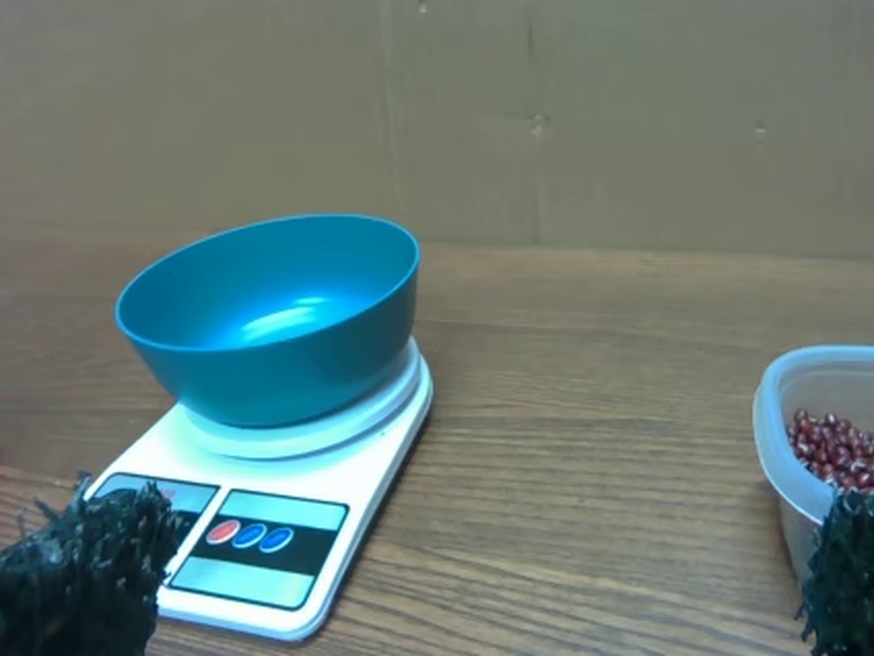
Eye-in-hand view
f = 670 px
If the white scale at pixel [283, 487] slid sideways at a constant speed, which way, left or right, would get it out of the photo sooner?

left

Between saying the white scale at pixel [283, 487] is on the photo's right and saying it is on the photo's left, which is the mistake, the first or the second?

the first

